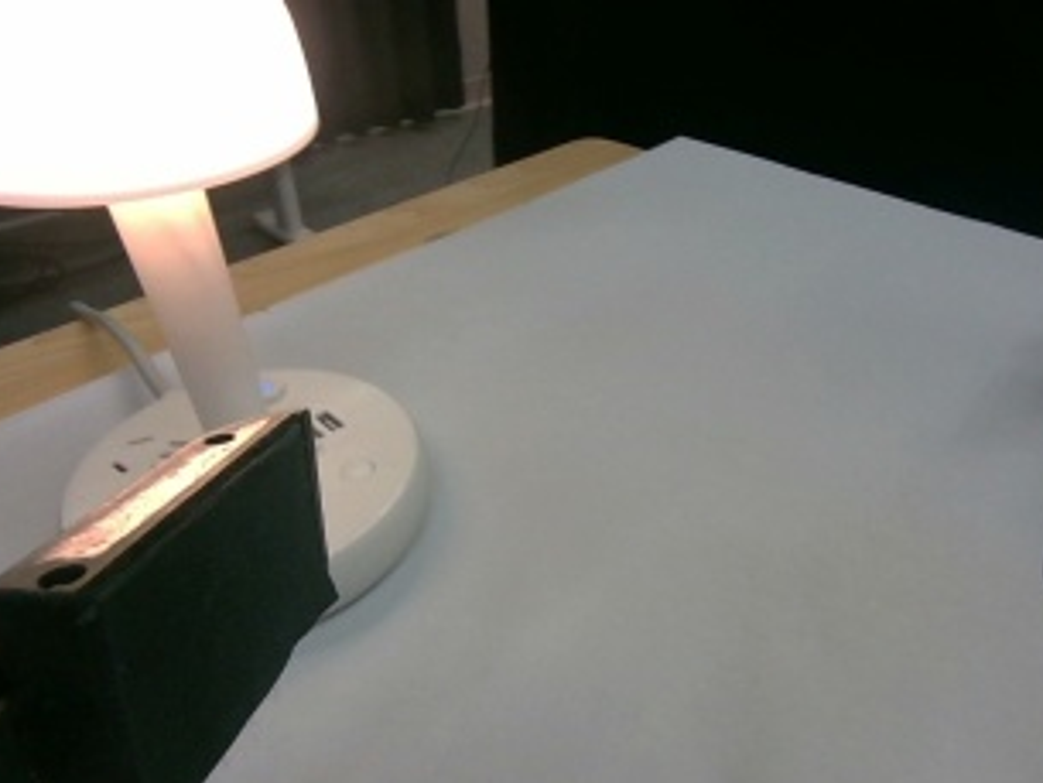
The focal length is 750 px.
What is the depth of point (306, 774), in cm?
20.5
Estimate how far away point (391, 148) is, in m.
2.366
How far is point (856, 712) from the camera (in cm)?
22.9
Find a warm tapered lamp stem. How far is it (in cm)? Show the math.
Position in the image: (165, 223)
Opposite edges: (158, 318), (229, 295)
Apparent size = √((229 - 158)² + (318 - 295)²) = 75 px
Physical size ≈ 2.0 cm
Depth = focal length × physical size / apparent size = 750 × 2.0 / 75 = 20.0 cm
